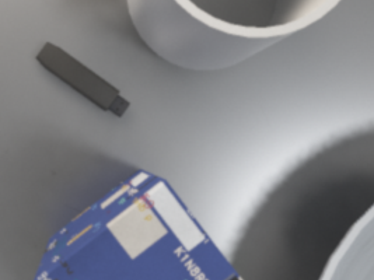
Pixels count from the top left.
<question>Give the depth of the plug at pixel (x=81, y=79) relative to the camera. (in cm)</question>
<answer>28.3 centimetres</answer>
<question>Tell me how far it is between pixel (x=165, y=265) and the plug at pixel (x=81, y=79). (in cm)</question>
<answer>11.5 centimetres</answer>
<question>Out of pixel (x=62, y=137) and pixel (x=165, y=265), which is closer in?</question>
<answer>pixel (x=165, y=265)</answer>
